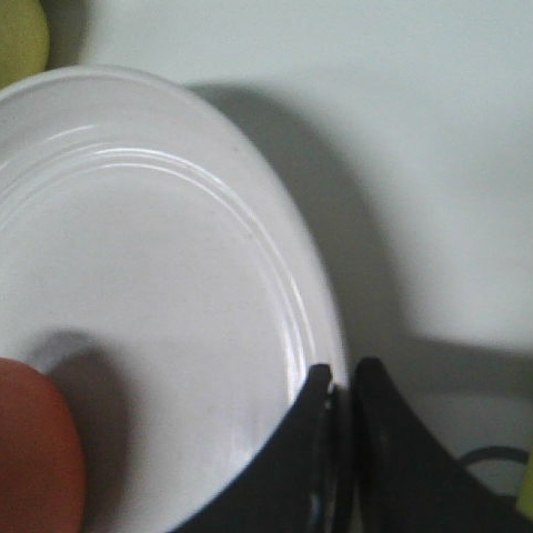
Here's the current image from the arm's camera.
The horizontal offset in the image from the tool tip to the plate seen at [159, 282] is 0.056 metres left.
The fingertips would draw level with the plate seen at [159, 282] after a forward move of 0.051 metres.
Looking through the wrist camera, the vertical separation between the gripper's forward line and the plate seen at [159, 282] is 0.006 metres up.
